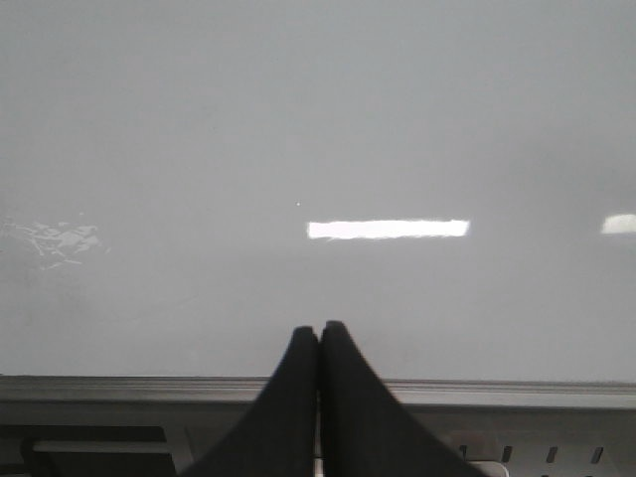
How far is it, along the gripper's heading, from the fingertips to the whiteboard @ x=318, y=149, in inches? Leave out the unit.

10.4

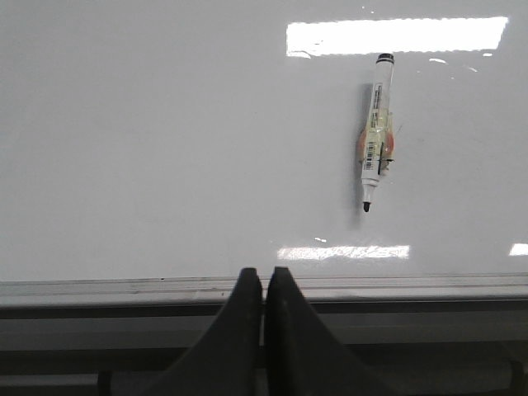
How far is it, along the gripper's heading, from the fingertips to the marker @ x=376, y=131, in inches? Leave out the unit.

9.1

